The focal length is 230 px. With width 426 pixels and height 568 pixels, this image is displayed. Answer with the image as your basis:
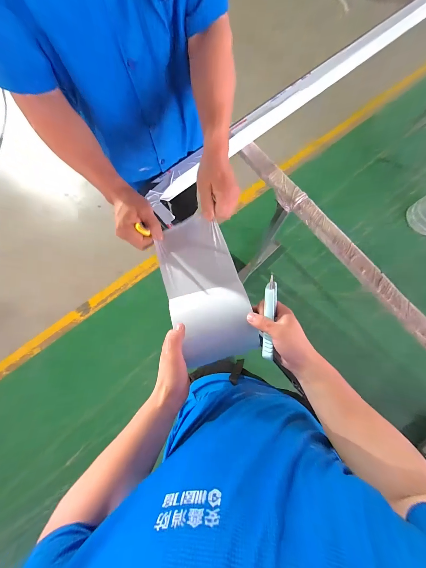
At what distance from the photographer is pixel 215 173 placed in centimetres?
43.0

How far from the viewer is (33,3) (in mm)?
345

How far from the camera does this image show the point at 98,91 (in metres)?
0.476

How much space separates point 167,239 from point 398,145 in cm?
216.6

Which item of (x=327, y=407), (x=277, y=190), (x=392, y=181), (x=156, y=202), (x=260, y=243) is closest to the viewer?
(x=327, y=407)

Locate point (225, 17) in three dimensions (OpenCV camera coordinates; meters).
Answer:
(0.024, -0.500, 0.425)

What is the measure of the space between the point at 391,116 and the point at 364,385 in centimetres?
200.1

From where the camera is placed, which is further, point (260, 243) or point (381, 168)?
point (381, 168)

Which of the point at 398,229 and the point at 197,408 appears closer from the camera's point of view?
the point at 197,408

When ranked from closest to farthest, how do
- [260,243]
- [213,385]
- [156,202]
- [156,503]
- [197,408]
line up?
[156,503] < [197,408] < [213,385] < [156,202] < [260,243]

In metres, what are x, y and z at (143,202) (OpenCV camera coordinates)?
(-0.138, -0.162, 0.449)

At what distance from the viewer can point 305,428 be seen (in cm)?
35.5

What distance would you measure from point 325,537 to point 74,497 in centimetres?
33.5

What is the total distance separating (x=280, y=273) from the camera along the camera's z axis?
1.721 meters

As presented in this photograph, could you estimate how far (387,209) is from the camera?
1.922 metres

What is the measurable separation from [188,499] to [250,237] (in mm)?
1577

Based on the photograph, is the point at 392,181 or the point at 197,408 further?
the point at 392,181

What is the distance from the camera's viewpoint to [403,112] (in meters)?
1.610

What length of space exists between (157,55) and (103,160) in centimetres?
22.8

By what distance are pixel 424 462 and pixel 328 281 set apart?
60.27 inches

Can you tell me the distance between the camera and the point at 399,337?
143.6 cm

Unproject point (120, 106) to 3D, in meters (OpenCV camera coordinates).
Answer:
(-0.210, -0.401, 0.514)

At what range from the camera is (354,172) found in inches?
79.08
